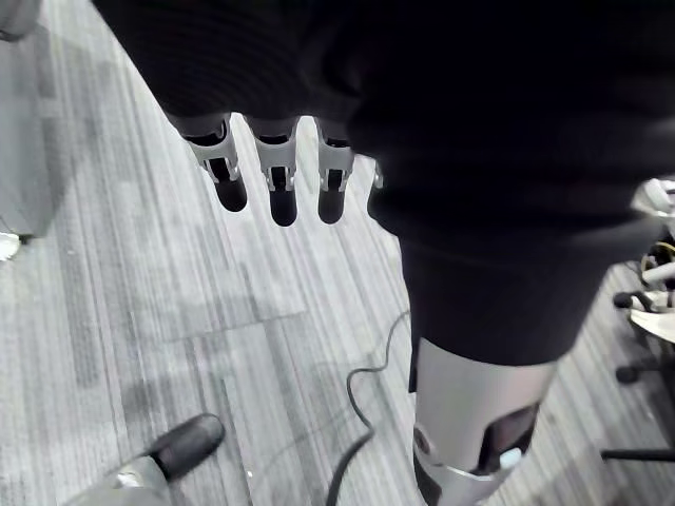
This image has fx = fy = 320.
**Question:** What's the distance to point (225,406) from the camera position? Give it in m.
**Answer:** 0.574

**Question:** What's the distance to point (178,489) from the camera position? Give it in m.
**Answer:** 0.506

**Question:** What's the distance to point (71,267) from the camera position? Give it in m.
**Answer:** 0.551

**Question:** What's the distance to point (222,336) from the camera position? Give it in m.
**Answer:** 0.613

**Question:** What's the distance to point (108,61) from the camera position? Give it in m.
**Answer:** 0.722

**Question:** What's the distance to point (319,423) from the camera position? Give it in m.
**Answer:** 0.632

